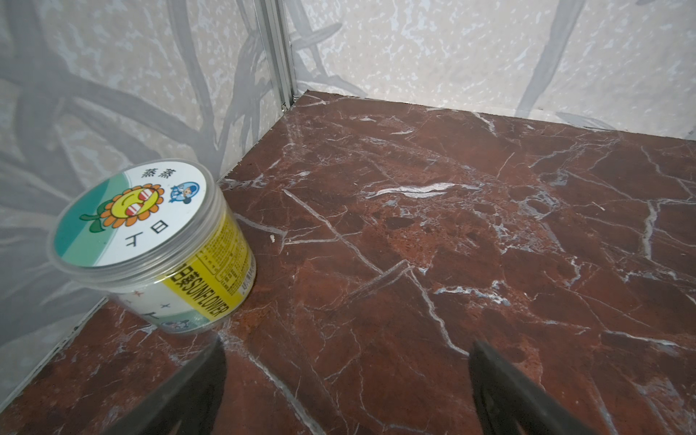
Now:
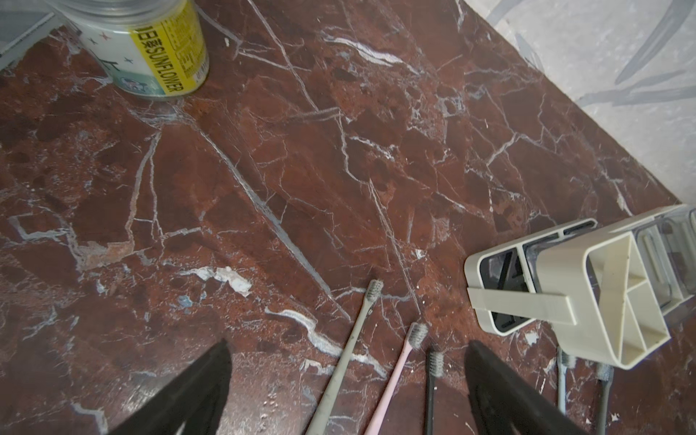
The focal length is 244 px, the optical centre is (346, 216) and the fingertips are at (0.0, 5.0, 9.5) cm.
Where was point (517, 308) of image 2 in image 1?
out of view
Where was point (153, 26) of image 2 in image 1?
[188, 262]
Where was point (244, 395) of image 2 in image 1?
out of view
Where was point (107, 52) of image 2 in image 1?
[143, 306]
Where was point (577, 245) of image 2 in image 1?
out of view
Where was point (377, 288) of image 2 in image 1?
out of view
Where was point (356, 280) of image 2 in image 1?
out of view
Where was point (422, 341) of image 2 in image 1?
out of view
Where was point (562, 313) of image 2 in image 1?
out of view
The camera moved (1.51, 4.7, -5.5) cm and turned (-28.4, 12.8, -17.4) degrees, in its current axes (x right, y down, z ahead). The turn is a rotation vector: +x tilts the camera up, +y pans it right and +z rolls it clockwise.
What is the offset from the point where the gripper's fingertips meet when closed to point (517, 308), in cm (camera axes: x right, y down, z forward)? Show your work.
In image 1: out of view, so can't triangulate
Depth by eye: about 22.0 cm
Right of the camera: about 15.5 cm
Down from the camera: about 7.8 cm
Offset = (right, down, depth) - fingertips = (15.5, 7.8, 22.0) - (0.0, 5.0, 9.5) = (15.5, 2.8, 12.5) cm
Between the fingers? no
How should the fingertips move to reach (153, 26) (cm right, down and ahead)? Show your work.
In image 1: (188, 262)
Lens distortion: small
Corrected for the turn = (188, 262) rotated by (28.4, -12.8, 17.4) degrees = (87, 58)
Shift in x = 87 - 153 = -66 px
Pixels from centre = 87 - 346 = -259 px
Depth = (focal length * move right - pixels from centre * move ahead) / shift = (244 * 1.51 - (-259) * (-5.5)) / (-66) = (368.44 - 1424.5) / (-66) = -1056.06 / (-66) = 16.0 cm
Right of the camera: about -12.7 cm
Down from the camera: about -11.7 cm
Offset = (right, down, depth) - fingertips = (-12.7, -11.7, 16.0) - (0.0, 5.0, 9.5) = (-12.7, -16.7, 6.5) cm
Between the fingers? no
